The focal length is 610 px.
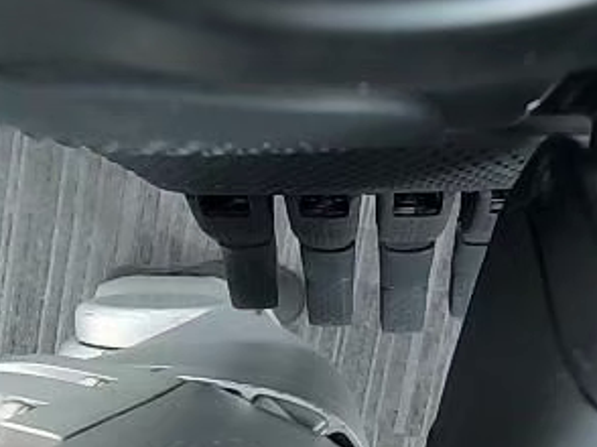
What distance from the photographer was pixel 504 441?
0.198 ft

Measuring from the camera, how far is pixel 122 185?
0.601 metres

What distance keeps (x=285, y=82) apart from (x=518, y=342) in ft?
0.109

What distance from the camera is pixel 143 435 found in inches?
3.95

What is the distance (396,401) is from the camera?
60.4 centimetres

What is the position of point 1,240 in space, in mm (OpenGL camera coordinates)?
(-263, -19, -590)

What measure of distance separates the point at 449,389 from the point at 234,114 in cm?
4.1

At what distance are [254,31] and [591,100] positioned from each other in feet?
0.106

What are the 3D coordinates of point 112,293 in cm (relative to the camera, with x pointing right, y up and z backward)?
(-16.3, -6.4, -56.4)

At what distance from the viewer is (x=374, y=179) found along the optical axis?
10.2 centimetres

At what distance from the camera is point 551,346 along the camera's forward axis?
2.14 inches

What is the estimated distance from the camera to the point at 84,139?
0.227 ft

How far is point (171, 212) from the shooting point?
0.606 metres

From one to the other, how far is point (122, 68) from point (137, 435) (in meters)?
0.066

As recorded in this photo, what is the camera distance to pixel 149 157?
9.4cm

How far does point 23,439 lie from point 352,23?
72 mm

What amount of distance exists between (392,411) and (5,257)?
15.35 inches

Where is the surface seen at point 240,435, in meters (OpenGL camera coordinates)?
(-0.010, -0.037, -0.105)
